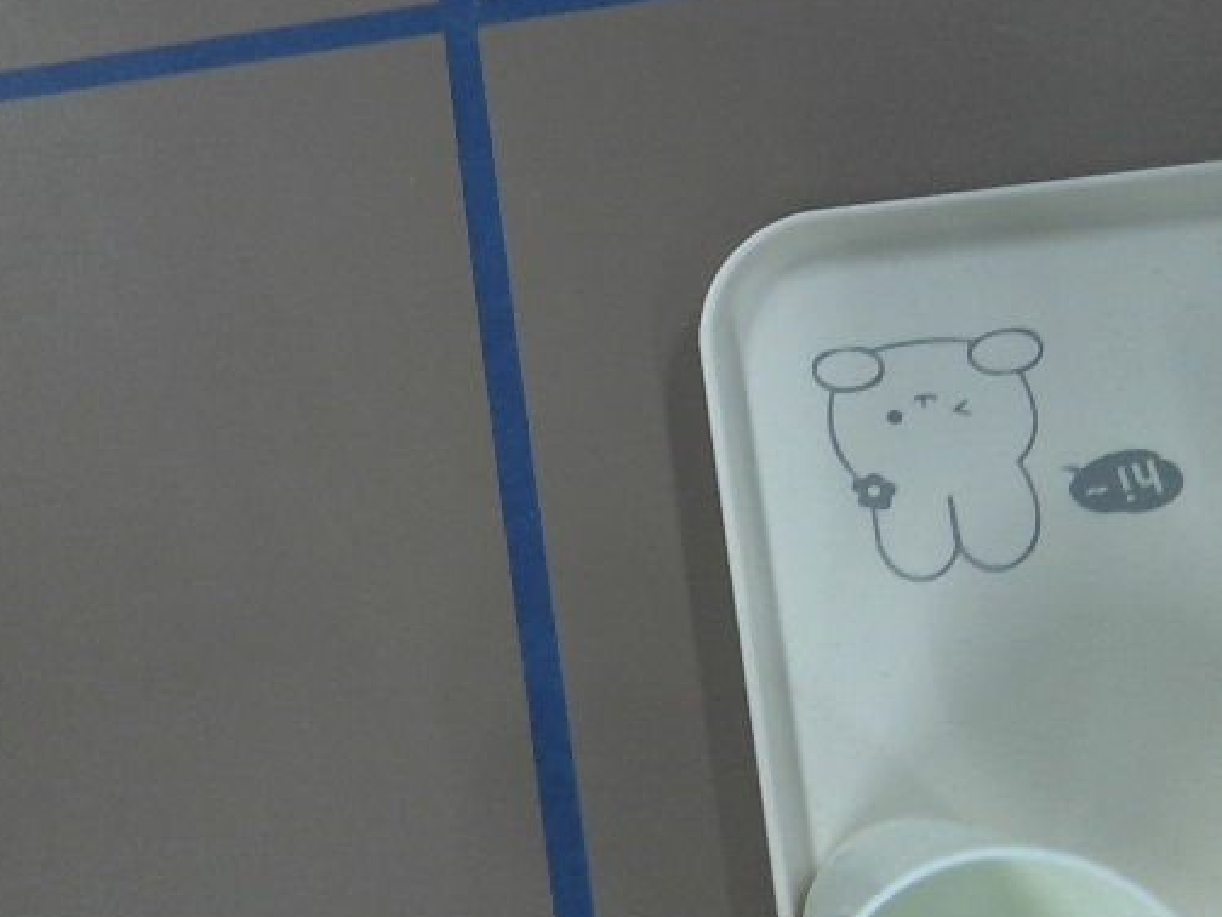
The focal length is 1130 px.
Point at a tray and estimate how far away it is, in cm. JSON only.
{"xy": [1038, 425], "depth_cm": 29.3}
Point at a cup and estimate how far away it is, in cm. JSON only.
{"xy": [1046, 903], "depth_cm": 27.2}
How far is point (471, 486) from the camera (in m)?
0.302
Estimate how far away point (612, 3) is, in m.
0.325
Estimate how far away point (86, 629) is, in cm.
30.2
